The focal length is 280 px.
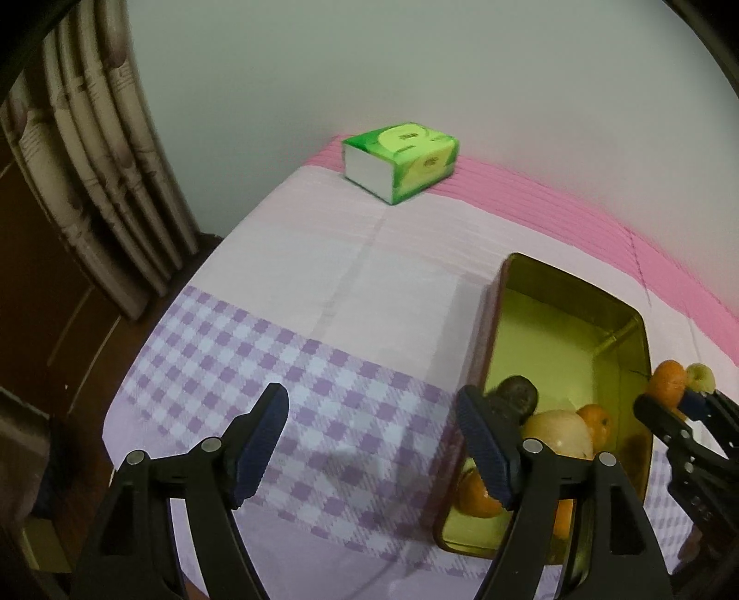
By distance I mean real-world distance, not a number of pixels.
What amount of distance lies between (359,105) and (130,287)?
90.3cm

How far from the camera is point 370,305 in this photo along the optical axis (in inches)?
9.80

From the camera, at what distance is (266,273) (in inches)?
10.55

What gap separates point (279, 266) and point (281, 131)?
16.06 inches

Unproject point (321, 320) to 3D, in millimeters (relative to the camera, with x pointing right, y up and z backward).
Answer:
(-43, -6, -240)

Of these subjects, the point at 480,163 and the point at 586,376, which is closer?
the point at 586,376

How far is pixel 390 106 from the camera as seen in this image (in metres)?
0.383

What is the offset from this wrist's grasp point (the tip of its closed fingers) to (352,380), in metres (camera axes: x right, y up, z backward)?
(-0.014, -0.016, -0.082)

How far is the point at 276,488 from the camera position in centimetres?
16.7

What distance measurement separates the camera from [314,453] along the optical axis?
182 mm

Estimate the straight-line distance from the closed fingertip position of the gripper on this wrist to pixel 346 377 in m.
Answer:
0.086

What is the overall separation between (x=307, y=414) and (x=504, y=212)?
1.100 feet

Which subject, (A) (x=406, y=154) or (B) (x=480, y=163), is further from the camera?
(B) (x=480, y=163)

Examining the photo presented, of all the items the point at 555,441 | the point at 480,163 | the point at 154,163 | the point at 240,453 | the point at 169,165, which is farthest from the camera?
the point at 169,165

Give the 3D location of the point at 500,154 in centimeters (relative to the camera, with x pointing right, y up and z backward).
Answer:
(21.4, 26.2, -38.1)

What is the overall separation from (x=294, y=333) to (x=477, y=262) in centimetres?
19.5

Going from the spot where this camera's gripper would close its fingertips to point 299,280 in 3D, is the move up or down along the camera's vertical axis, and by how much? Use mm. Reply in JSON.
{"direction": "up", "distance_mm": 66}

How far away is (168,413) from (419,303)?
245 mm

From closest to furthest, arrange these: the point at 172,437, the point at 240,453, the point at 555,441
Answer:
the point at 240,453
the point at 555,441
the point at 172,437

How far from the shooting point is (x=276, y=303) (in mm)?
249

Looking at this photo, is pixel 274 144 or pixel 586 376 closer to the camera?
pixel 586 376

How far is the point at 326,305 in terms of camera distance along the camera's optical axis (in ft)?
0.815

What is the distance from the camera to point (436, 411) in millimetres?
200

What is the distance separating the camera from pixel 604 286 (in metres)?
0.273

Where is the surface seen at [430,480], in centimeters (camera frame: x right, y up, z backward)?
(4.2, -11.7, -17.2)

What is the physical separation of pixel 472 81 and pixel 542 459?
0.464 metres

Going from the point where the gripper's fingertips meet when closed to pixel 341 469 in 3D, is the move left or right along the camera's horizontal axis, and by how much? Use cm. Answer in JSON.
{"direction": "left", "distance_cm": 2.1}
